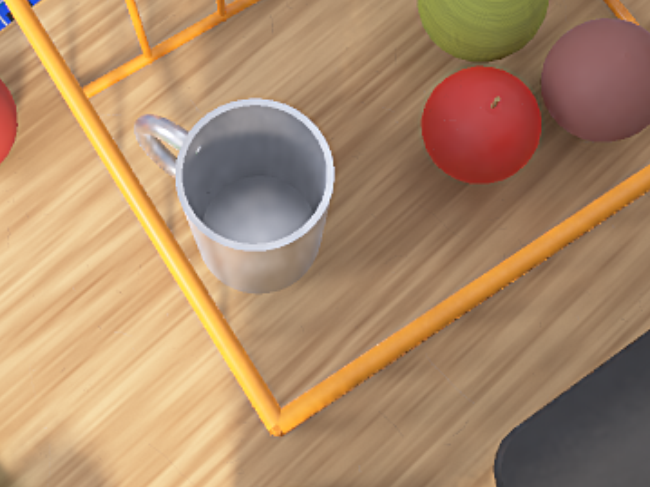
Operator: Estimate how far from the lens the point at column 573, row 46 is.
Robot: ~0.47 meters
Operator: Give the depth of the ball at column 605, row 80 relative to the camera.
Robot: ~0.46 meters
Operator: From the camera, how far is the point at column 286, row 317?
Robot: ~0.49 meters
Operator: The point at column 225, row 131 and the mug at column 248, row 189: which is further from the camera?
Robot: the mug at column 248, row 189
Operator: Range to the point at column 627, row 102?
Robot: ~0.46 meters
Operator: Checking: how far is the point at column 627, row 102 from the mug at column 248, row 189?
Robot: ~0.20 meters
